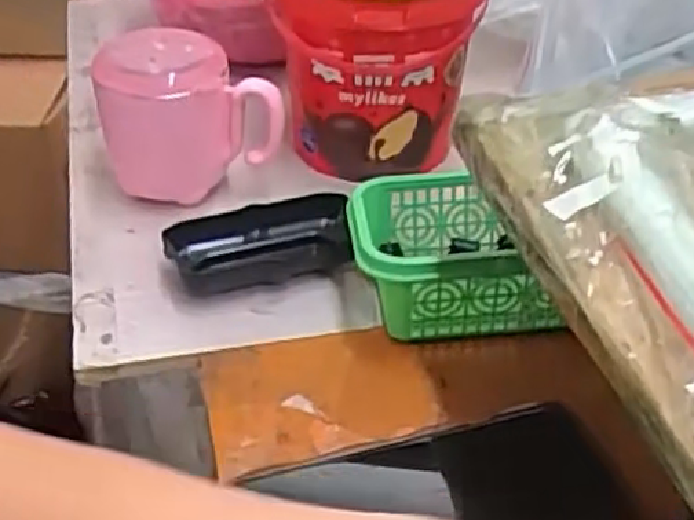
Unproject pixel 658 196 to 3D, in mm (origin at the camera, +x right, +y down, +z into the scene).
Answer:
(109, -22, 334)

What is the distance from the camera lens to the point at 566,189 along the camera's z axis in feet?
1.17

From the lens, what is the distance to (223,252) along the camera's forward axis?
1.789 feet

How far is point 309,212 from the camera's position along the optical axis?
0.56 meters

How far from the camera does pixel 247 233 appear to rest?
1.805 ft

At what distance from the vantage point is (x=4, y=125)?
153.1 centimetres

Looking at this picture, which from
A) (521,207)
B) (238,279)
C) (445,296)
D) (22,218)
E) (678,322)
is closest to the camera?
(678,322)

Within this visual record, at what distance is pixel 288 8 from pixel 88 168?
7.13 inches

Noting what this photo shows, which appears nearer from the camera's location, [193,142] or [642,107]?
[642,107]

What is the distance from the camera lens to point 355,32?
543mm

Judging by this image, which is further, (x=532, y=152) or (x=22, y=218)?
(x=22, y=218)

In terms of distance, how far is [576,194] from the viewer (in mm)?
351

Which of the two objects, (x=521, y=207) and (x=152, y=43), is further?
(x=152, y=43)

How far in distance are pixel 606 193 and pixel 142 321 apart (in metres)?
0.27

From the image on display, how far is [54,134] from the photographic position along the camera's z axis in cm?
151.4

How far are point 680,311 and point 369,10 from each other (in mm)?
300

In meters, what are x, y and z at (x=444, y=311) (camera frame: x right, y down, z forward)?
(0.049, 0.026, 0.477)

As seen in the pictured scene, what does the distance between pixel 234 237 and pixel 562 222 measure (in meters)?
0.25

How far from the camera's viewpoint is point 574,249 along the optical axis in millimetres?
334

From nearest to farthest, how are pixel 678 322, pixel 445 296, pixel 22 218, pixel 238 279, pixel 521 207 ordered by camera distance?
pixel 678 322 < pixel 521 207 < pixel 445 296 < pixel 238 279 < pixel 22 218

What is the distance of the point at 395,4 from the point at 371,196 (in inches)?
4.27

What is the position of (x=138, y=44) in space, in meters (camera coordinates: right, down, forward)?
(-0.122, -0.126, 0.559)

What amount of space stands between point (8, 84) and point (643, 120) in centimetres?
128.9
